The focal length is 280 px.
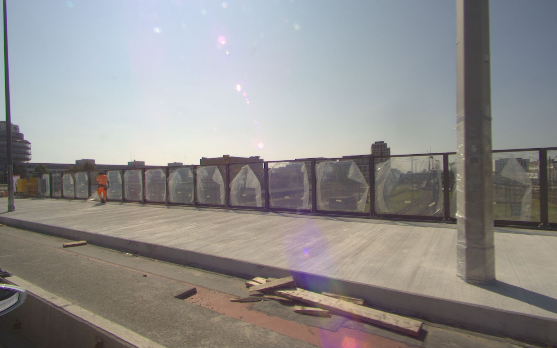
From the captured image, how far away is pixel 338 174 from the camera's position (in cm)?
950

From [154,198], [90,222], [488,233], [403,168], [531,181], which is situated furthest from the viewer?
[154,198]

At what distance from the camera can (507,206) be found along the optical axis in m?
7.12

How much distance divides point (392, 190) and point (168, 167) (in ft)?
34.5

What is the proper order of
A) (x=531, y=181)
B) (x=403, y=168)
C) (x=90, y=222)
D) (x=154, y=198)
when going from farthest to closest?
1. (x=154, y=198)
2. (x=90, y=222)
3. (x=403, y=168)
4. (x=531, y=181)

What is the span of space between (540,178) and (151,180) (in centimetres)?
1538

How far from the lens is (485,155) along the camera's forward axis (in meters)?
3.59

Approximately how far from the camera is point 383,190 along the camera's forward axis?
8693mm

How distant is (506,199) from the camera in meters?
7.17

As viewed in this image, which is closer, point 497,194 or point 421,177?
point 497,194

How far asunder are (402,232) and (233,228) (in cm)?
416

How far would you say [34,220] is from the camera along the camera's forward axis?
32.3 ft

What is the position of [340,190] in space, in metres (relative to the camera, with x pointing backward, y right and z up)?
(-9.42, 2.03, -0.35)

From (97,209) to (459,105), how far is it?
13663 mm

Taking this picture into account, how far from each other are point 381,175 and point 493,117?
5.15m

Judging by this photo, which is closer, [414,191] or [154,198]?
[414,191]

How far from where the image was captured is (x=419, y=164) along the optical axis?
819cm

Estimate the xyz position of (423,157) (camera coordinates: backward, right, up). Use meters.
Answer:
(-8.16, 4.15, 0.61)

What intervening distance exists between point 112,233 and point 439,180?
350 inches

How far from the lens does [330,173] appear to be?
957cm

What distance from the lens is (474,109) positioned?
3622 mm

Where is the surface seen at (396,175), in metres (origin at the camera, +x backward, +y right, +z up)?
(-8.51, 3.50, 0.10)
